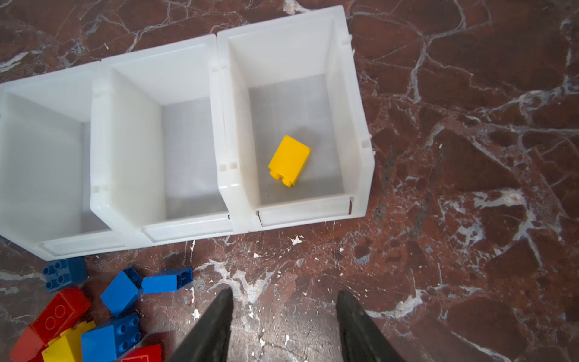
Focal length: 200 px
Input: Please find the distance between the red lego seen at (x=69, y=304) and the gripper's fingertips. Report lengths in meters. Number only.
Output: 0.294
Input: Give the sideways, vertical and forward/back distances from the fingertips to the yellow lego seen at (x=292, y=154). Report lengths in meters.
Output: right 0.013, up 0.015 and forward 0.145
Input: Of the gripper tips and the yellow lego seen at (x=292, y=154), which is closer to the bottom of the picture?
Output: the gripper tips
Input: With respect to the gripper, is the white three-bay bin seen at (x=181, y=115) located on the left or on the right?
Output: left
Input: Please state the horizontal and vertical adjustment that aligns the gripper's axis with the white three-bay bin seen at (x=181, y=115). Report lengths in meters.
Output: left 0.130 and up 0.040
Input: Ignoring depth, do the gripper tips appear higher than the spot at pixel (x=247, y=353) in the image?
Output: yes
